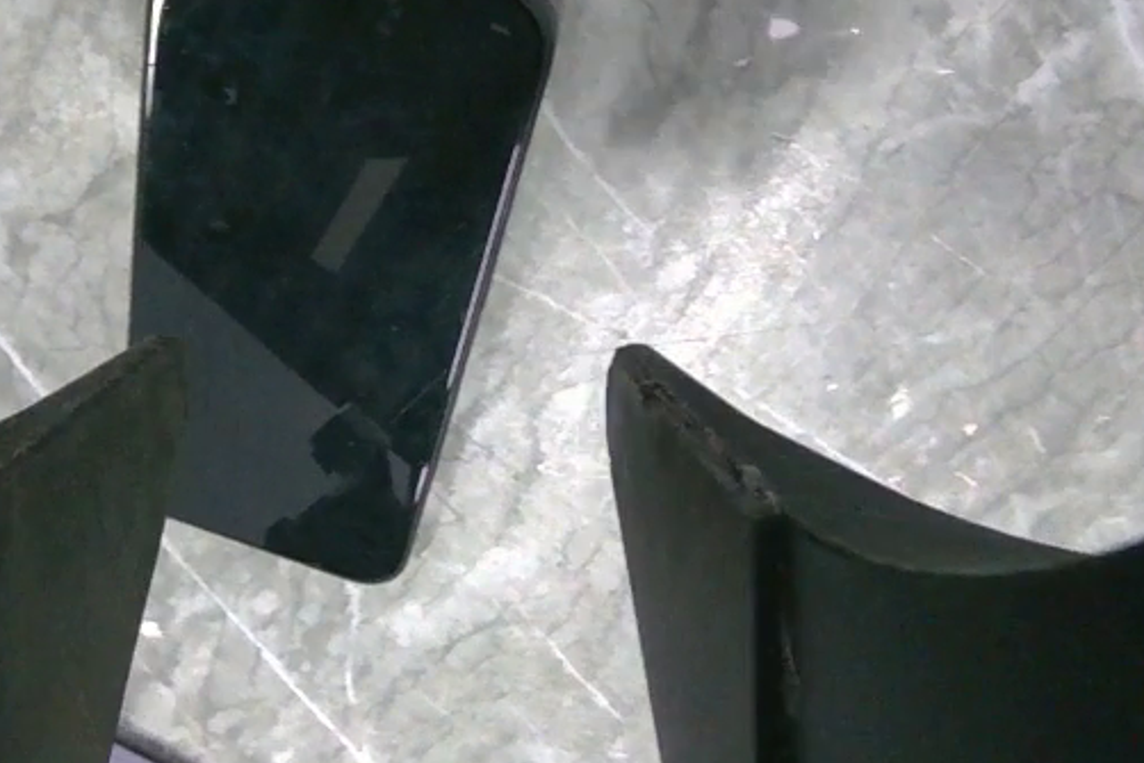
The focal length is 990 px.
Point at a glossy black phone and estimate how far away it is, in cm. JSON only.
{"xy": [340, 219], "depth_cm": 18.7}
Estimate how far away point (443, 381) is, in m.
0.199
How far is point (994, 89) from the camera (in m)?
0.159
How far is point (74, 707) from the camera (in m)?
0.104
